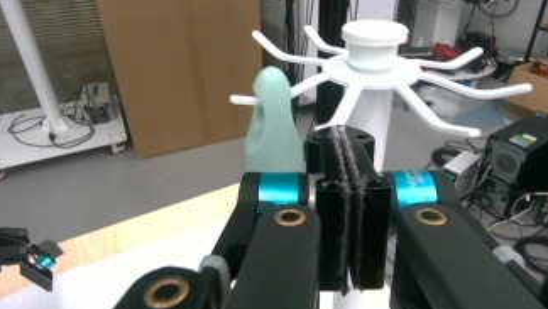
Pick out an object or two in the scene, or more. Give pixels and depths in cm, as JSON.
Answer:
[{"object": "stand", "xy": [372, 53], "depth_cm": 13.3}]

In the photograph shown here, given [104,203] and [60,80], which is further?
[60,80]

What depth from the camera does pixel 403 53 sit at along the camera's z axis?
264.3 cm

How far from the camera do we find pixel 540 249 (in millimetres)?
1345

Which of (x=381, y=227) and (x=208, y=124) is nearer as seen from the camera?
(x=381, y=227)

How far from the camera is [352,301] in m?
0.21

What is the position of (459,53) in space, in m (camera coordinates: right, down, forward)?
(1.362, -0.746, 2.584)

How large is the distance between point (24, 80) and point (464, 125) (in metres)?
2.69

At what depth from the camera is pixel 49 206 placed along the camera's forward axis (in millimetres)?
1708

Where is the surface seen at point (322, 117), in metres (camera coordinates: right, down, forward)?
(0.201, -0.153, 1.502)

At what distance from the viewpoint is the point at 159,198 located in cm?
172.4

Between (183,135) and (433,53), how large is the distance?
6.140 ft

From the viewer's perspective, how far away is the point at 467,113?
2297 mm

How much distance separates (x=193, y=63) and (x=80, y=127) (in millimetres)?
806

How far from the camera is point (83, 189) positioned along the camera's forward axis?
1.80 meters

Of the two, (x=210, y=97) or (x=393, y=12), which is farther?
(x=393, y=12)

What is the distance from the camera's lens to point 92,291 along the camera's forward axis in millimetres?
563

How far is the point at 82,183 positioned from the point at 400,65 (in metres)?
1.97
